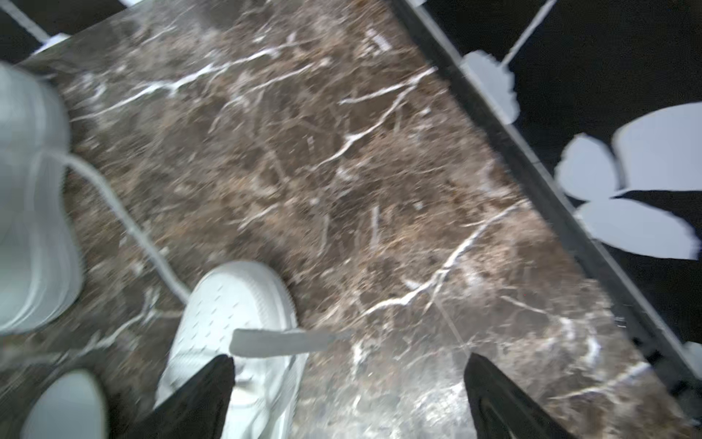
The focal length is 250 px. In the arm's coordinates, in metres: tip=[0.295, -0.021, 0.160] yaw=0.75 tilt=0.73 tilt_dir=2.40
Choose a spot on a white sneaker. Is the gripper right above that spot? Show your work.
White sneaker: at (240, 297)
Spot straight below the gripper: (358, 324)
Offset right in the image ≈ -0.093 m
Offset up in the image ≈ 0.022 m
Image right, in the arm's axes = (cos(yaw), sin(yaw)) = (cos(0.75), sin(0.75)) = (0.732, 0.682)
Image up, in the arm's axes = (-sin(yaw), cos(yaw)) = (-0.682, 0.732)
Move = offset right * image right + offset up * image up = -0.093 * (0.732, 0.682) + 0.022 * (-0.682, 0.732) = (-0.083, -0.047) m
Goal = tip + move = (0.295, -0.021) + (-0.083, -0.047) = (0.212, -0.068) m
Length of the move = sqrt((-0.083)^2 + (-0.047)^2) = 0.095 m
Lined up (within 0.02 m)? 0.095 >= 0.02, so no
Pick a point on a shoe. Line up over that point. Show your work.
Shoe: at (69, 412)
Spot straight below the gripper: (358, 324)
Offset right in the image ≈ -0.268 m
Offset up in the image ≈ -0.076 m
Image right, in the arm's axes = (cos(yaw), sin(yaw)) = (cos(0.75), sin(0.75)) = (0.732, 0.682)
Image up, in the arm's axes = (-sin(yaw), cos(yaw)) = (-0.682, 0.732)
Move = offset right * image right + offset up * image up = -0.268 * (0.732, 0.682) + (-0.076) * (-0.682, 0.732) = (-0.144, -0.238) m
Goal = tip + move = (0.295, -0.021) + (-0.144, -0.238) = (0.151, -0.259) m
Length of the move = sqrt((-0.144)^2 + (-0.238)^2) = 0.278 m
Already lined up (within 0.02 m)? 0.278 >= 0.02, so no
